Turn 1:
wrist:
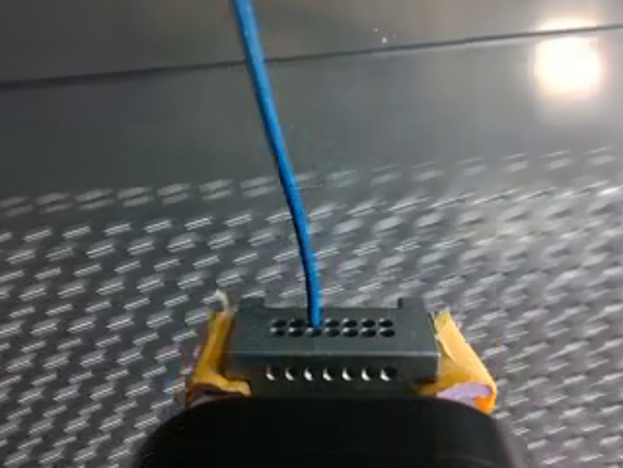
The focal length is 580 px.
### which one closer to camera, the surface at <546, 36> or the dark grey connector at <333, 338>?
dark grey connector at <333, 338>

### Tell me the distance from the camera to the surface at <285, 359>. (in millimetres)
111

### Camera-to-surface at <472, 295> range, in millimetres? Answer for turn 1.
292

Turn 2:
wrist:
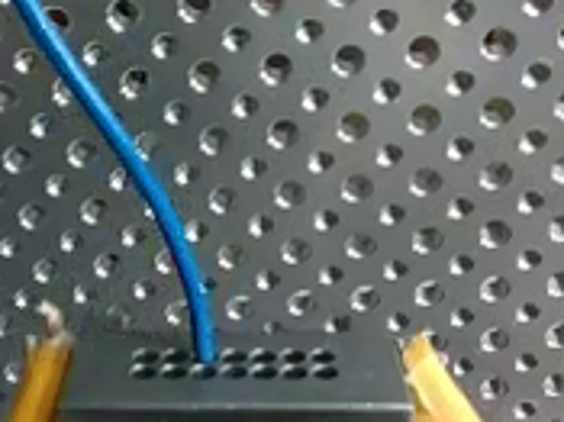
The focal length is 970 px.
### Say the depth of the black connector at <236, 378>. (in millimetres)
116

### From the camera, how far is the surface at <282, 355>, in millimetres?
121

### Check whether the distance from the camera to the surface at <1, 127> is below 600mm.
yes

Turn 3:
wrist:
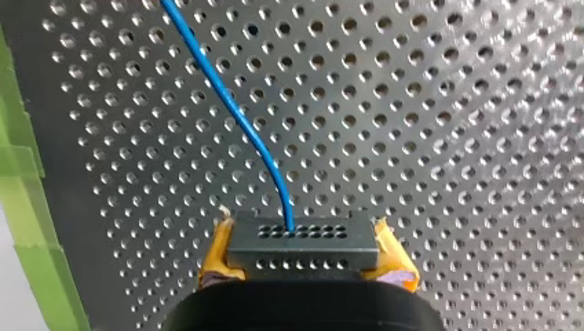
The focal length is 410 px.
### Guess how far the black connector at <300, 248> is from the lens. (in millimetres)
112

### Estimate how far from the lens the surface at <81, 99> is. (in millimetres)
288

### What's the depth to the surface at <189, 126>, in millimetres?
288

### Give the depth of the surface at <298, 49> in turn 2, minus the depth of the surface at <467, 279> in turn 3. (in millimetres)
-56

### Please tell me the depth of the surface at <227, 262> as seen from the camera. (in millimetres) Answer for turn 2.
308

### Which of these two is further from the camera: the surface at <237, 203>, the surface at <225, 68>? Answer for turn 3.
surface at <237, 203>

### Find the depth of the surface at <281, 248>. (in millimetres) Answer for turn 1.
286

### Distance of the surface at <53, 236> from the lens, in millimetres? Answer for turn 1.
287

